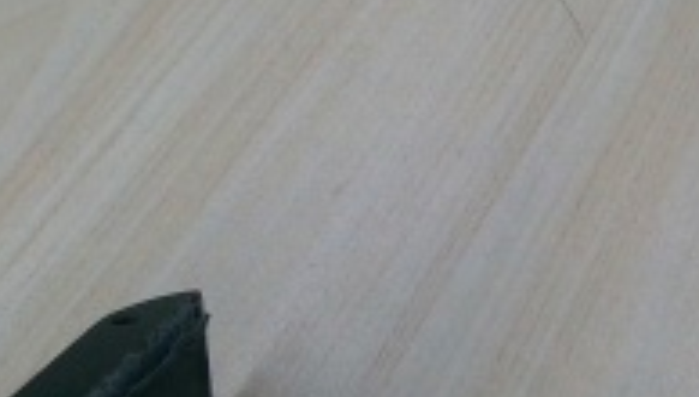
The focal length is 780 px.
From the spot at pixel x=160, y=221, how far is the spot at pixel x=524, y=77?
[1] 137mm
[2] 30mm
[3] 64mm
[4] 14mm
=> [3]
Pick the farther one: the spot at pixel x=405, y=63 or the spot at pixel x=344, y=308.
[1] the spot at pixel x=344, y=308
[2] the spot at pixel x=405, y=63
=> [2]
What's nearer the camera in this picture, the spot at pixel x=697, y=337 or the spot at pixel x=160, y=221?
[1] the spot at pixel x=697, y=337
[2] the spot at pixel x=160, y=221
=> [1]
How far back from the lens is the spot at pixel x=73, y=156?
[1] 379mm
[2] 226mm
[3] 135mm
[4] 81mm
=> [3]
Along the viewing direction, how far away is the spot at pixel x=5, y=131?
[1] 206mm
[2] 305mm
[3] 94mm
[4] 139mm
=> [4]
